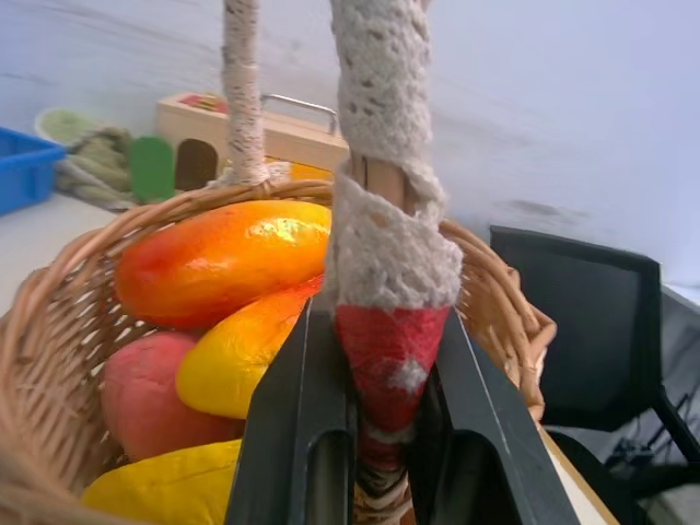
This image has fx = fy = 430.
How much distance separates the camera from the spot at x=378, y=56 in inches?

Somewhere near 2.3 inches.

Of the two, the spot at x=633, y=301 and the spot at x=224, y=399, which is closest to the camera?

The spot at x=224, y=399 is the nearer one.

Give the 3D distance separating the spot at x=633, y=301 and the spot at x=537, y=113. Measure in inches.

About 16.7 inches apart.

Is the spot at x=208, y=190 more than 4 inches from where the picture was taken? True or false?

true

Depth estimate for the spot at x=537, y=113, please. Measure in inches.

That's 31.4 inches.

